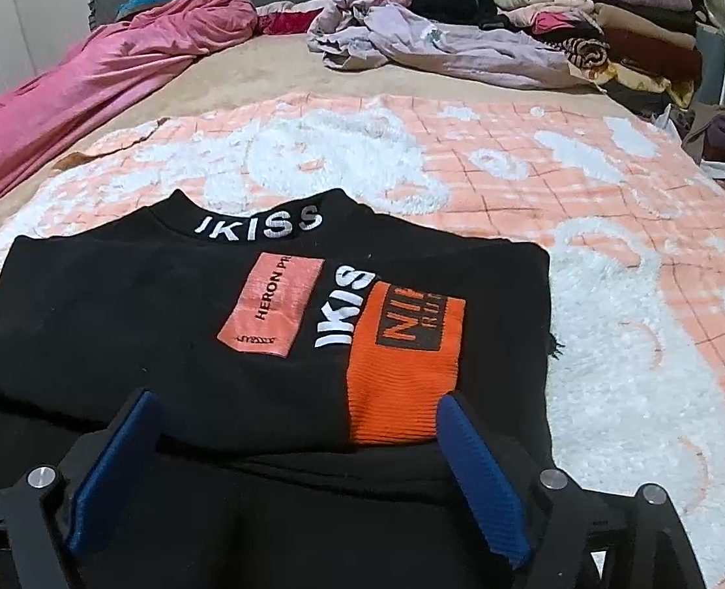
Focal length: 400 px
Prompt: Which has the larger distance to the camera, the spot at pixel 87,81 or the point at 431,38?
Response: point at 431,38

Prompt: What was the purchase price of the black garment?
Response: Cannot be determined from the photo.

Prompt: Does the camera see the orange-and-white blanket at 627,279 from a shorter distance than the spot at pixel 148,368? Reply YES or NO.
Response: NO

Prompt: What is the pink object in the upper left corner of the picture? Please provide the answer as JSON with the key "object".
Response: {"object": "pink cloth"}

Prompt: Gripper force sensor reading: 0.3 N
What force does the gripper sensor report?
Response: 0.3 N

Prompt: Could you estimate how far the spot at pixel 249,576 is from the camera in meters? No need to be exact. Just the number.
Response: 0.12

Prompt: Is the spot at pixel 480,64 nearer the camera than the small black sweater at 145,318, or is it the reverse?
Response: small black sweater at 145,318

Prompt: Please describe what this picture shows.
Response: A folded black garment with white lettering and red and orange patches lies on a patterned blanket in front of a gripper, with other fabrics piled in the background.

